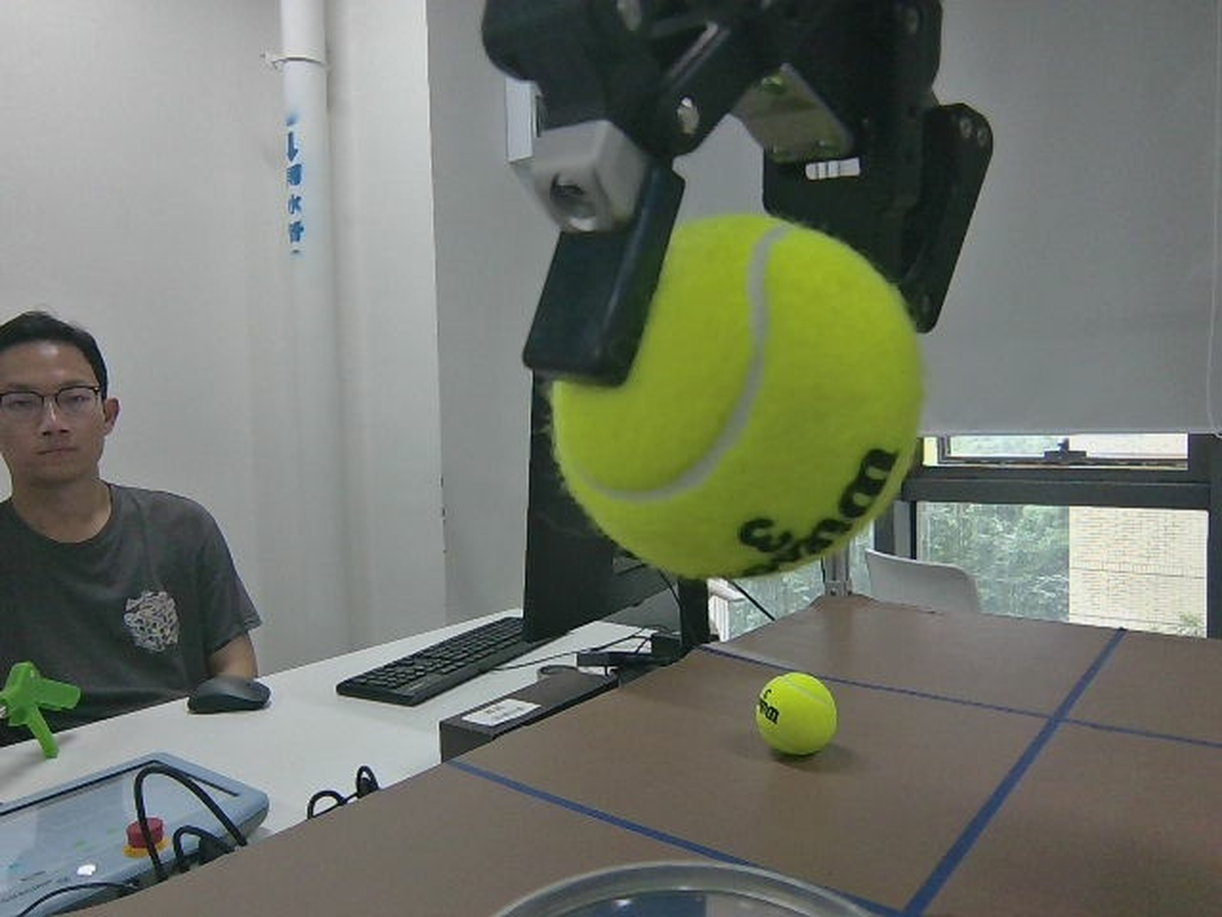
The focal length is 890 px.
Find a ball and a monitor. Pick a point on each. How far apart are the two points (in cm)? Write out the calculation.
Ball: at (753, 440), depth ~ 14.5 cm
Monitor: at (583, 577), depth ~ 111.2 cm
Offset in the image plane ~ 16.0 cm
Depth offset = 111.2 - 14.5 = 96.7 cm
Total distance = sqrt(offset in the image plane**2 + depth offset**2) = sqrt(16.0**2 + 96.7**2) = 98.0 cm
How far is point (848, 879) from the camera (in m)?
0.56
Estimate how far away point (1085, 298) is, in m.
2.28
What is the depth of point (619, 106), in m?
0.14
